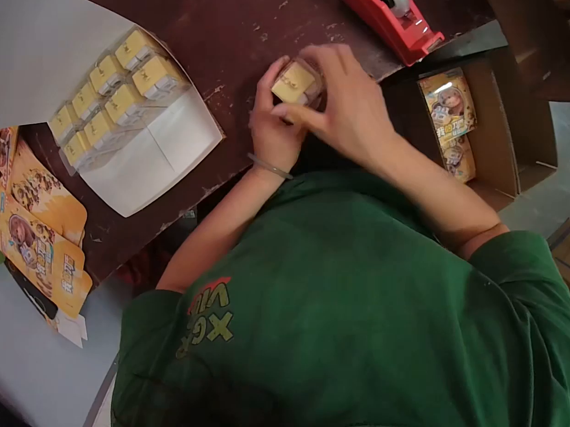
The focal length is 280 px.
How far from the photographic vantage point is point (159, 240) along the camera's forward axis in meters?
1.07

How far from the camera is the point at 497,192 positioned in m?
0.67

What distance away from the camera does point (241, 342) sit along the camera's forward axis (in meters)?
0.19

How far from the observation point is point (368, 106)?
10.20 inches

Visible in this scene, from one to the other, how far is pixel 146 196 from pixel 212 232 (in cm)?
12.7

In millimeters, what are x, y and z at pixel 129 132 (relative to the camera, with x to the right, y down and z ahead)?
(-231, -112, 358)

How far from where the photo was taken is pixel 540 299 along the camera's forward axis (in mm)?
156

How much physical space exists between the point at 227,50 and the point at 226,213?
231 mm

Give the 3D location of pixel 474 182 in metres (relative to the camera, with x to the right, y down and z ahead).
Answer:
(0.612, -0.091, 0.764)

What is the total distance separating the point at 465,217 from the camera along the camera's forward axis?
290mm

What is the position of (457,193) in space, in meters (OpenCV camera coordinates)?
(0.203, -0.021, 0.291)

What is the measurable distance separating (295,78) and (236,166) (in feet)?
0.56

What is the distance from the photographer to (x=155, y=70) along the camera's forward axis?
284mm

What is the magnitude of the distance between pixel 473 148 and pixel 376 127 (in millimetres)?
683

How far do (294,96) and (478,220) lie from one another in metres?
0.27

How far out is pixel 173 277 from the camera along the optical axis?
1.158 ft

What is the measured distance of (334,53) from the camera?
0.25 m
